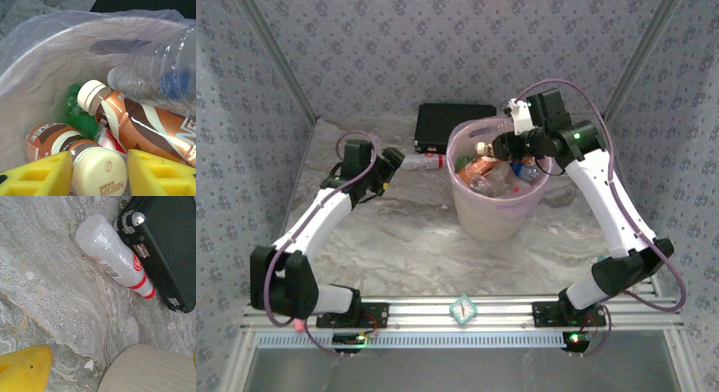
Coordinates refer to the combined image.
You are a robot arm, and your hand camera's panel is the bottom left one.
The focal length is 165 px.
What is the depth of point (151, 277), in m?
0.36
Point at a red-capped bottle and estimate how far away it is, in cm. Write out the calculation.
Pixel: (113, 260)
Endpoints: (104, 269), (130, 249)
Apparent size = √((130 - 104)² + (269 - 249)²) = 33 px
True size ≈ 5.1 cm
Distance = focal length × true size / apparent size = 165 × 5.1 / 33 = 25.5 cm
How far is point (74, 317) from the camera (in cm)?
25.8
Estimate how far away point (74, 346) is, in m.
0.26
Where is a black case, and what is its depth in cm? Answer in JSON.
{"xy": [167, 246], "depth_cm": 31.3}
